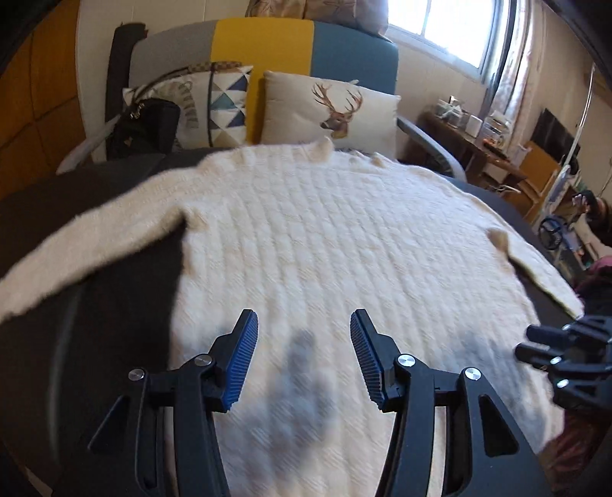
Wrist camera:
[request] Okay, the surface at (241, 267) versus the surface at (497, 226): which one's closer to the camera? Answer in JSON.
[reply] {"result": "surface at (241, 267)"}
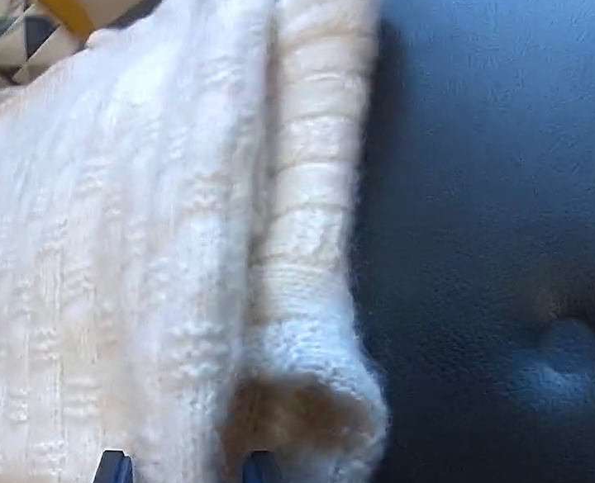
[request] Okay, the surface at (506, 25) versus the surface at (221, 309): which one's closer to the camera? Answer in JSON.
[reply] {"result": "surface at (221, 309)"}
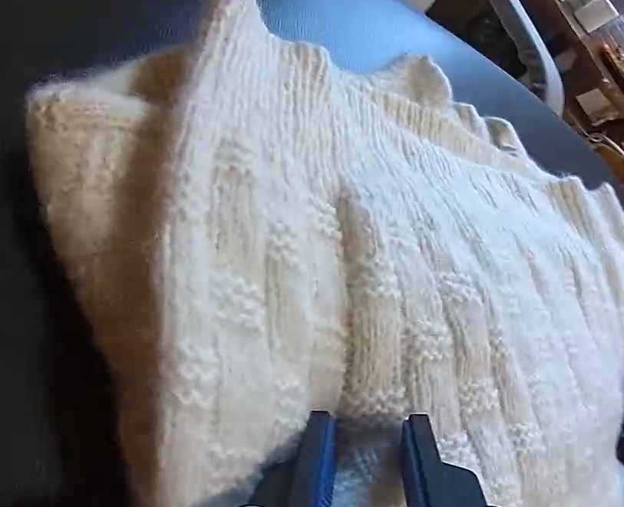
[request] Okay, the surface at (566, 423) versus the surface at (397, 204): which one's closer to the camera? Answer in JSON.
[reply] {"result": "surface at (397, 204)"}
